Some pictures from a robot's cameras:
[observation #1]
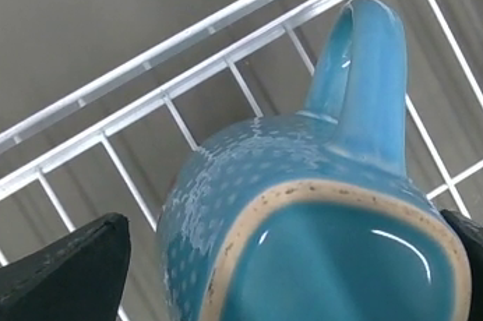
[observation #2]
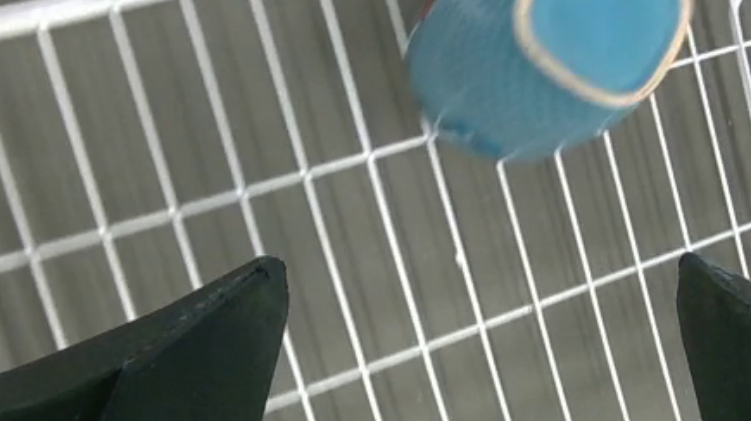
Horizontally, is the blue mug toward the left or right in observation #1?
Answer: Right.
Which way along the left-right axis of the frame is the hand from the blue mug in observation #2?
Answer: Left.
